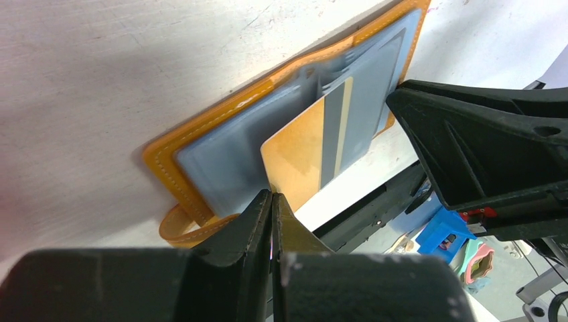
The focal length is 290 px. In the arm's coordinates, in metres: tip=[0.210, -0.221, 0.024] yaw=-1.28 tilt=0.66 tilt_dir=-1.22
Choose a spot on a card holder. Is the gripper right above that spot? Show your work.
Card holder: pixel (201, 209)
Spot straight below the gripper: (259, 183)
Gap right in the picture ≈ -0.033 m
Gap up in the picture ≈ 0.002 m
Picture right, in the arm's axes = (cos(yaw), sin(yaw)) = (cos(-1.28), sin(-1.28)) = (0.287, -0.958)
Picture up, in the arm's axes = (-sin(yaw), cos(yaw)) = (0.958, 0.287)
Move = gap right × picture right + gap up × picture up = -0.033 × (0.287, -0.958) + 0.002 × (0.958, 0.287) = (-0.008, 0.032) m
New position = tip + move = (0.210, -0.221) + (-0.008, 0.032) = (0.202, -0.189) m
Distance to move = √((-0.008)² + 0.032²) = 0.033 m
Lined up (within 0.02 m)? 0.033 ≥ 0.02, so no
